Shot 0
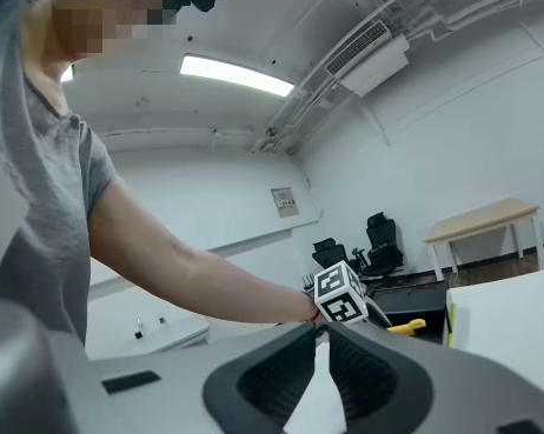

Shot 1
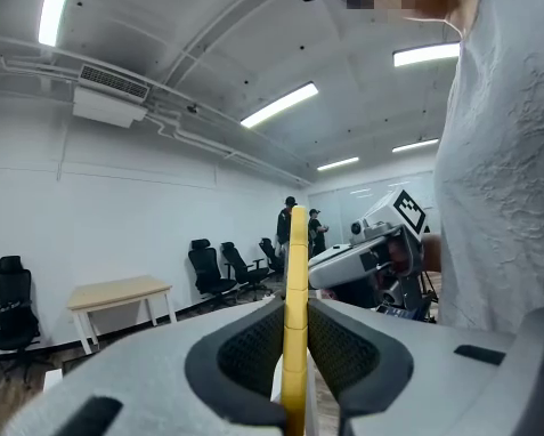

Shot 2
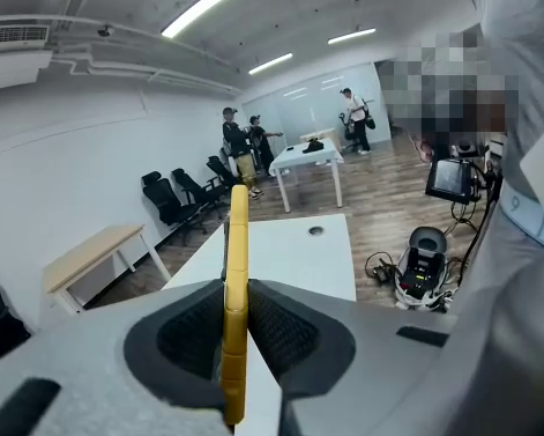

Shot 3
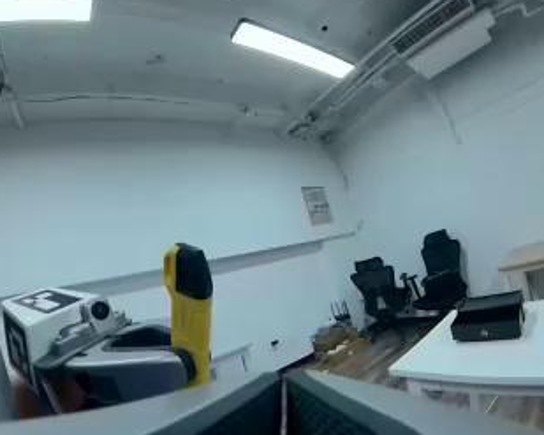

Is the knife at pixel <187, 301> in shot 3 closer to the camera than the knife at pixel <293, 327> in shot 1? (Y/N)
N
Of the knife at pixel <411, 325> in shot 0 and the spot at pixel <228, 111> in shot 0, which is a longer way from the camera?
The spot at pixel <228, 111> in shot 0
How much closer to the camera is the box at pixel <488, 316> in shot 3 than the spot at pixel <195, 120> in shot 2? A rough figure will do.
2.6 m
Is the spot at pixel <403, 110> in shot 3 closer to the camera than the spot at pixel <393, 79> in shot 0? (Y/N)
N
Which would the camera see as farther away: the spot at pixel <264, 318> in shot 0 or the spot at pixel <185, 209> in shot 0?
The spot at pixel <185, 209> in shot 0
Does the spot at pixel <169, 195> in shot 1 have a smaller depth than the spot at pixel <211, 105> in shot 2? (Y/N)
Y
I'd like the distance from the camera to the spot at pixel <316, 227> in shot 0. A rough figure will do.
Around 3.2 m
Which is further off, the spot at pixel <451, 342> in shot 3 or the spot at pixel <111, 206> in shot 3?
The spot at pixel <111, 206> in shot 3
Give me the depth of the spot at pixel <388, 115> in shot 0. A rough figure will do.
Around 1.9 m
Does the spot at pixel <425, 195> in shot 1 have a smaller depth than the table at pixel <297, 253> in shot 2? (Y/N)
N
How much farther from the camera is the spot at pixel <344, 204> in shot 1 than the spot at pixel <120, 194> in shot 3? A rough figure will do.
3.2 m
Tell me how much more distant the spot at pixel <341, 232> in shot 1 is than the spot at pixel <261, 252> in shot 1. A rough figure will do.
Around 1.3 m
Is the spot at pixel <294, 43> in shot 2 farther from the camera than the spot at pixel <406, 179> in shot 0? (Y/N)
Y
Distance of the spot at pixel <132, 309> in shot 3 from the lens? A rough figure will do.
Around 2.1 m
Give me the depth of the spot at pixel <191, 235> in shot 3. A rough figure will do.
Around 2.5 m
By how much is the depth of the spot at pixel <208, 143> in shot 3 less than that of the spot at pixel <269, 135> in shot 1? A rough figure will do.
1.2 m
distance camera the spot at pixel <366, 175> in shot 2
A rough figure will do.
Around 2.9 m
